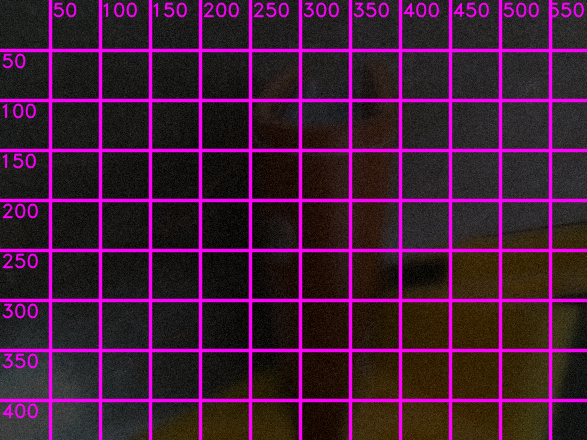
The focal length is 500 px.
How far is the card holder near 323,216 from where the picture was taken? 62 mm
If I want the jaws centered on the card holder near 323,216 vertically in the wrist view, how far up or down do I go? up: 45 mm
